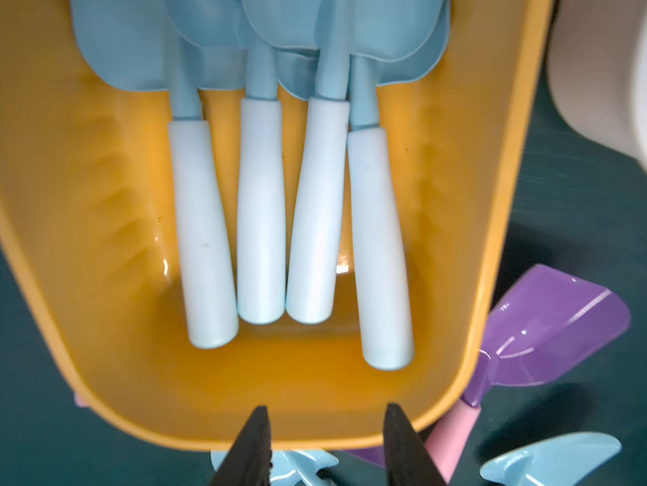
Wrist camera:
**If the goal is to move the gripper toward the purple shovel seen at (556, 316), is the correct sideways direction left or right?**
right

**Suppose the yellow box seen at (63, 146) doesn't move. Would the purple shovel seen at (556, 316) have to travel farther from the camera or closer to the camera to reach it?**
closer

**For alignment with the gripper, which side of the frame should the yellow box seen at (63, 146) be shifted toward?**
right

